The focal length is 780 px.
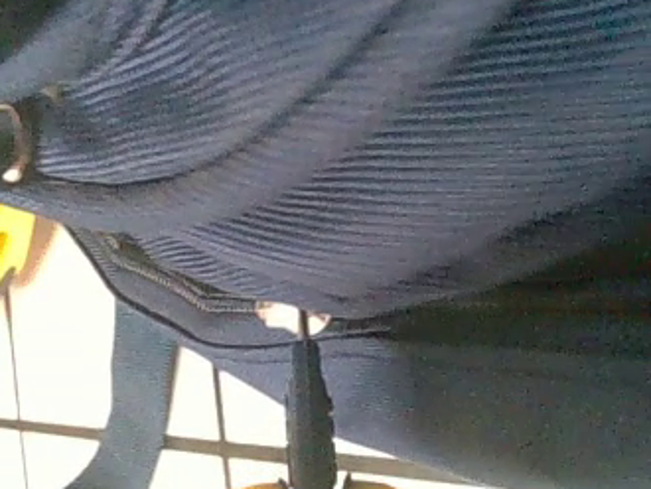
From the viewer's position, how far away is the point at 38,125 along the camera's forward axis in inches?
3.91

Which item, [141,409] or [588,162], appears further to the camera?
[141,409]

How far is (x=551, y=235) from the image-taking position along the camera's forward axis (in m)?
0.099

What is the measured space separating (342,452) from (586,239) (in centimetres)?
7.5

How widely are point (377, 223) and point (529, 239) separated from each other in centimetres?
2.0

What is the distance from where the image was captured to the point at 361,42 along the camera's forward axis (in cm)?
7.6

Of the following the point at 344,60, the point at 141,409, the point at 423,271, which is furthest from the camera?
the point at 141,409

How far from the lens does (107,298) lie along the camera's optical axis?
207mm

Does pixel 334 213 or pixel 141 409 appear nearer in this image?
pixel 334 213

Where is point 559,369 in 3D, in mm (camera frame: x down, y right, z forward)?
(18, 33, 112)

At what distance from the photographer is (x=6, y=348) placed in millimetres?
248

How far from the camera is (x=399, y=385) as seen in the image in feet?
0.419

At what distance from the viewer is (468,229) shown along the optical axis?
0.095 metres

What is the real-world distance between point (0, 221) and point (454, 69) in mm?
143

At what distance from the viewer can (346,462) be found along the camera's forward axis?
0.507 feet

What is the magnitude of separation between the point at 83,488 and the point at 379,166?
0.531 feet

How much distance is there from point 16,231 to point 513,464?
0.140 meters

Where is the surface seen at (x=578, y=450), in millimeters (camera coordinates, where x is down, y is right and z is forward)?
(29, 36, 111)

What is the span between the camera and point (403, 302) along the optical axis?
4.68 inches

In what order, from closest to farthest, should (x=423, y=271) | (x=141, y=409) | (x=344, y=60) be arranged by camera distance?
(x=344, y=60) → (x=423, y=271) → (x=141, y=409)

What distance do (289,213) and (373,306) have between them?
0.029m

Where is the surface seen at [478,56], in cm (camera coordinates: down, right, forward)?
(-1.9, 1.6, 8.0)

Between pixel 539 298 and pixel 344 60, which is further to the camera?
pixel 539 298
